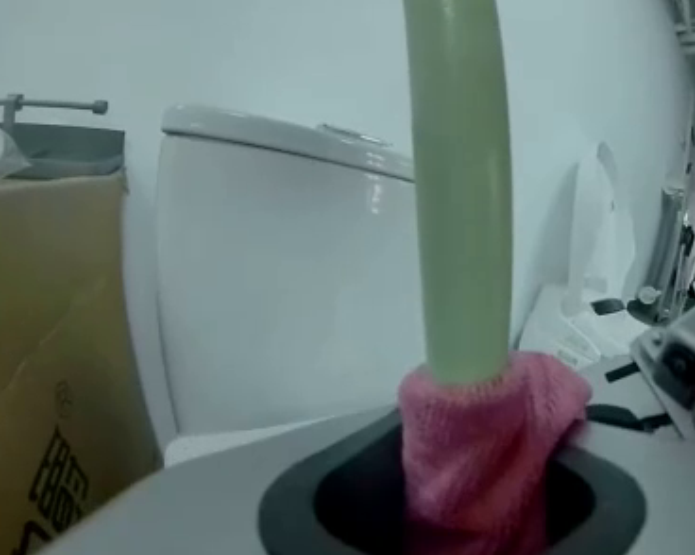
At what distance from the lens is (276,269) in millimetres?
278

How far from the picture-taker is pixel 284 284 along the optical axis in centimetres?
28.5

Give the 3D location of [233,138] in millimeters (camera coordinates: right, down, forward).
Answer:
(-101, -113, 230)

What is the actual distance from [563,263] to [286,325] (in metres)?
0.976

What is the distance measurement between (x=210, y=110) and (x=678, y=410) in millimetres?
351

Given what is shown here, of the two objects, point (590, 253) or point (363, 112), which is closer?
point (363, 112)

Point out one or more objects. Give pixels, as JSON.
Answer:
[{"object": "green toilet brush", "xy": [461, 123]}]

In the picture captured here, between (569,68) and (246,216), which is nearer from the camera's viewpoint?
(246,216)

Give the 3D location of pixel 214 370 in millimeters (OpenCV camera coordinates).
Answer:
(-136, 93, 287)

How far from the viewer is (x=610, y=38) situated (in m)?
0.580

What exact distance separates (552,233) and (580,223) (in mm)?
151

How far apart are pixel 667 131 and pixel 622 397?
2412 mm

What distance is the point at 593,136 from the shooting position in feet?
2.279

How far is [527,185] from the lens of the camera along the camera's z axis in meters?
0.642

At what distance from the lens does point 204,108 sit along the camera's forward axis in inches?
8.52

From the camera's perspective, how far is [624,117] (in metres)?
0.737

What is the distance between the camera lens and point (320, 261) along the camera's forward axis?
0.951ft
